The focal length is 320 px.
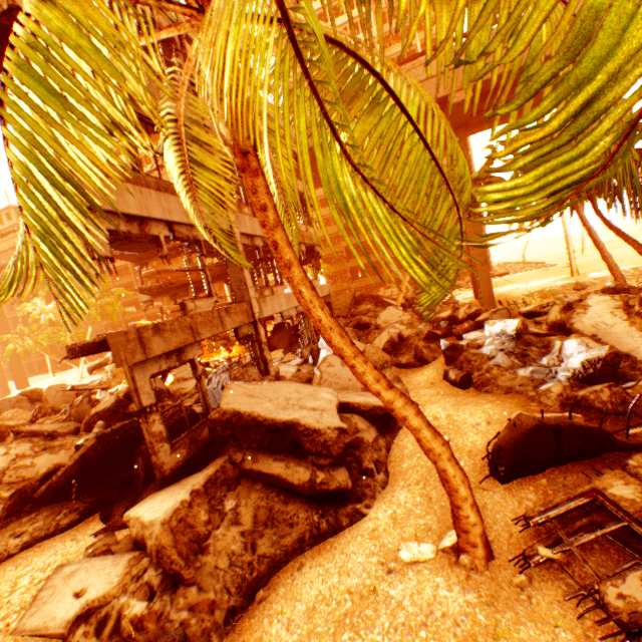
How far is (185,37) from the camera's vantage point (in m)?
9.86

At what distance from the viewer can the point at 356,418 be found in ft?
24.9

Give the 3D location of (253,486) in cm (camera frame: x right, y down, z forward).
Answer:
(-132, 322, 627)

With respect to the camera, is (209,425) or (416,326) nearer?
(209,425)

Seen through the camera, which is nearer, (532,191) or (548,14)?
(548,14)

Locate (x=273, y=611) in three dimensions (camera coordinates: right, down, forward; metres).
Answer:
(-0.71, 4.35, 4.81)

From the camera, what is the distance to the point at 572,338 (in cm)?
934

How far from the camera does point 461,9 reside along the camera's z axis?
1021mm

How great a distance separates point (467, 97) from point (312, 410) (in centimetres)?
589

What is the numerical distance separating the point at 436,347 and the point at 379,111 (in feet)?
40.7

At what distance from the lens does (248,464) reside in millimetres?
6520

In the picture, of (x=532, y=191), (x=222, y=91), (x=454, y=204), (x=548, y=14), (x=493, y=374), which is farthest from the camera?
(x=493, y=374)

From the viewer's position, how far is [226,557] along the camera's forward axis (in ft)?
16.7

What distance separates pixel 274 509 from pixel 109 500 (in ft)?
16.0

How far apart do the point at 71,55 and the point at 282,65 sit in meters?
1.32

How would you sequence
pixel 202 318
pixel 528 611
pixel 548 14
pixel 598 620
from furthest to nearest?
pixel 202 318, pixel 528 611, pixel 598 620, pixel 548 14

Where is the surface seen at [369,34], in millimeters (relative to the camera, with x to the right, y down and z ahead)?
(435, -2562, 2871)

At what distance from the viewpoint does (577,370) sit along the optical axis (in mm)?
8383

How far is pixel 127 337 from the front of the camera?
20.1 ft

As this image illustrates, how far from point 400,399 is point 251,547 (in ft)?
12.5

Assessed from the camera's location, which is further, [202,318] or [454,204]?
[202,318]

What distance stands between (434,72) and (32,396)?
34.6 meters

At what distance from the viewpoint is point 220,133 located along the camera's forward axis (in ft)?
9.66
